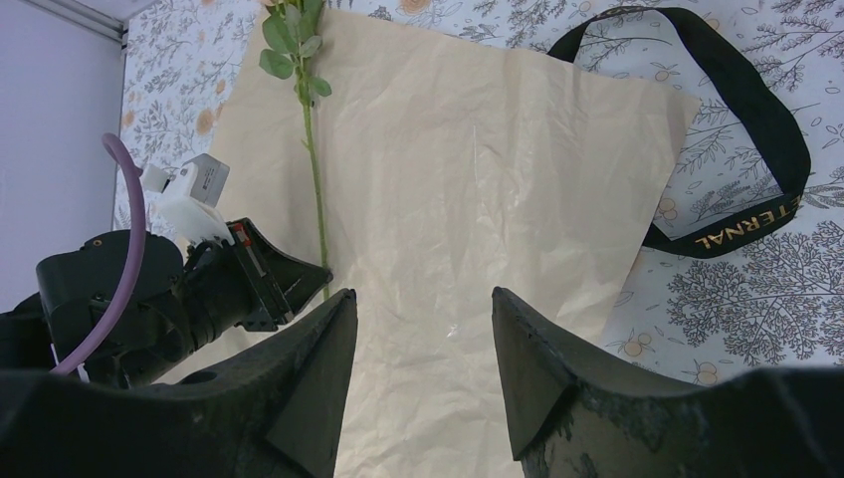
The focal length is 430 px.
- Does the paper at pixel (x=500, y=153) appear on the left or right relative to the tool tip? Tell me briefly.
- right
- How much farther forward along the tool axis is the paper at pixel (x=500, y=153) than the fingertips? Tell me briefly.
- Around 21.5 cm forward.
